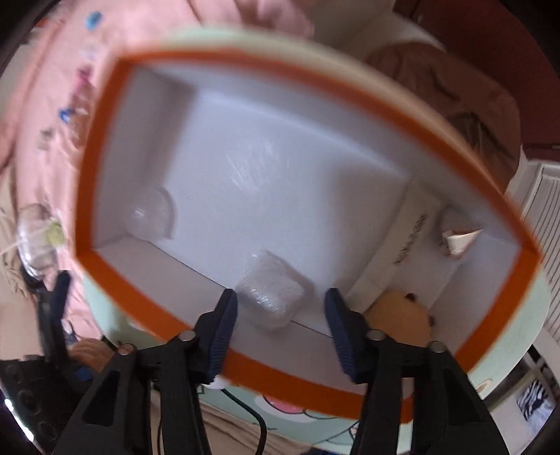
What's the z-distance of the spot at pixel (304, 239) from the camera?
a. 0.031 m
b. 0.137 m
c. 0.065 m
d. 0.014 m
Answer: b.
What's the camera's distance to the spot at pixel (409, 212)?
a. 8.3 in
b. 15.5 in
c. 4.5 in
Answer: c.
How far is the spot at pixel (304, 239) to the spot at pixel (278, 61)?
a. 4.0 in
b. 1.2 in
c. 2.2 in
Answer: a.
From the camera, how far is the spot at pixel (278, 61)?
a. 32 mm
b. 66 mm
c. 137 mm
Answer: b.
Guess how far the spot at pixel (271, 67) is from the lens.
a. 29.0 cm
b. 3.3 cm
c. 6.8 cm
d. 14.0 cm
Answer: c.
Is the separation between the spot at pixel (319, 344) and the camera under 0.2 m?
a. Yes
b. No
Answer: a.
